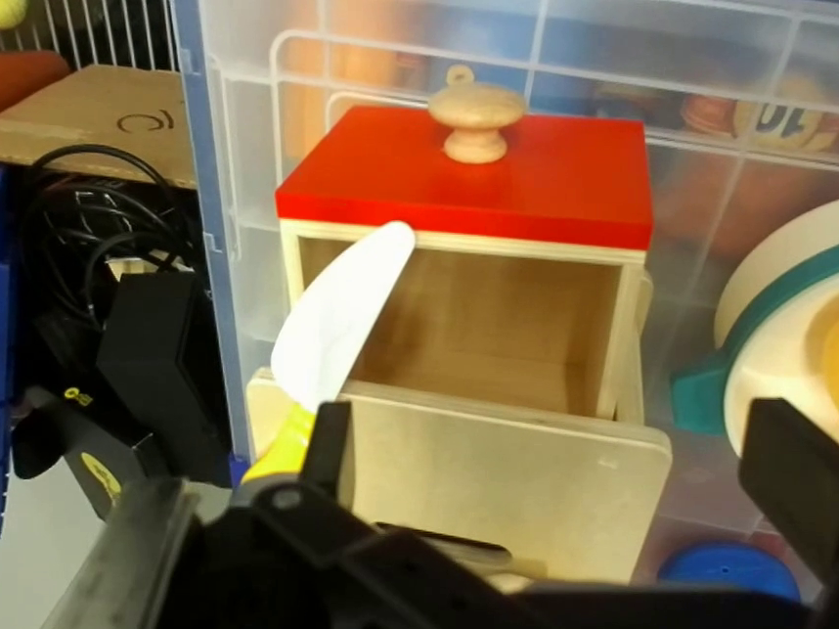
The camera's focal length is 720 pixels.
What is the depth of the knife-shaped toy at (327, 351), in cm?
23.4
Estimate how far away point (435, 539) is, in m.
0.29
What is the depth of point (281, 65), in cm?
29.8
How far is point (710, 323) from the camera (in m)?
0.33
